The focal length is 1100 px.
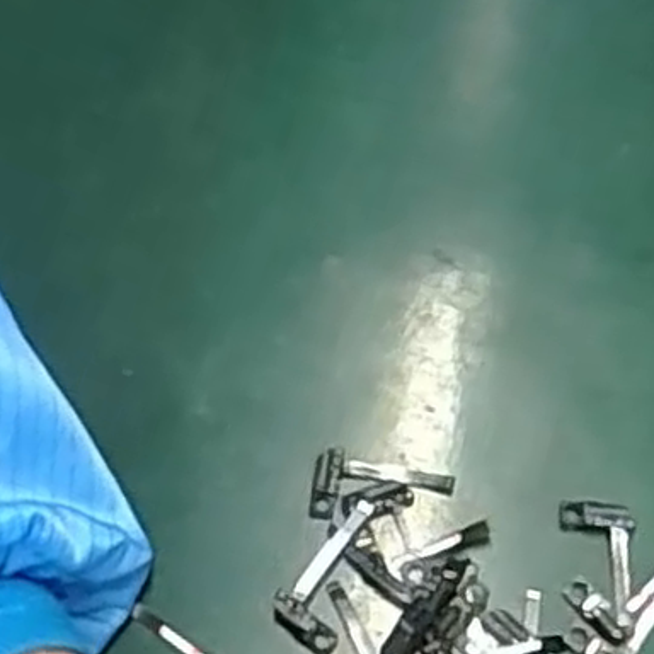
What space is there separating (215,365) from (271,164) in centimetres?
7.2

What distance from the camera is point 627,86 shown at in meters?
0.352

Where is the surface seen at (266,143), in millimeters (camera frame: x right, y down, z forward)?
(-20, -60, 356)

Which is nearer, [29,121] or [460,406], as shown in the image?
[460,406]

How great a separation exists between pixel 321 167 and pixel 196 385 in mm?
84

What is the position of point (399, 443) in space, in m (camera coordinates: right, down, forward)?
(0.019, 0.031, 0.304)

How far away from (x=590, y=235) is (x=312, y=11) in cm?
13.2

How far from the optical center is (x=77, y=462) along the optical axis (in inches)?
11.01

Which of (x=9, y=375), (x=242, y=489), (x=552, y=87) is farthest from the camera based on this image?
(x=552, y=87)

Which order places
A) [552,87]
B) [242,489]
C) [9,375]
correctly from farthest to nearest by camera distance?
[552,87], [242,489], [9,375]

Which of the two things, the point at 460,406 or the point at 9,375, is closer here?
the point at 9,375

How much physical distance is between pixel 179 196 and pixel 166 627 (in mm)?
135

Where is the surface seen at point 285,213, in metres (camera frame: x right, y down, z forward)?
(-0.013, -0.036, 0.345)

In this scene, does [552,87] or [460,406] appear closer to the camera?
[460,406]

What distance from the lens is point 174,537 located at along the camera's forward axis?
0.294 meters

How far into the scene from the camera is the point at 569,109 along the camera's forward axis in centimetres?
34.7

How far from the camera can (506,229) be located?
0.335 metres

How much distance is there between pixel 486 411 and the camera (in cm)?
31.0

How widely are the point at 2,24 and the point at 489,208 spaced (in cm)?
18.4

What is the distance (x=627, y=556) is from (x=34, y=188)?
212 millimetres

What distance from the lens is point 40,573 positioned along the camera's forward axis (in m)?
0.248

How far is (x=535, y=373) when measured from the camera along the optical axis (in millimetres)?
316

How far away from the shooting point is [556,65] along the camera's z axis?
0.357 metres
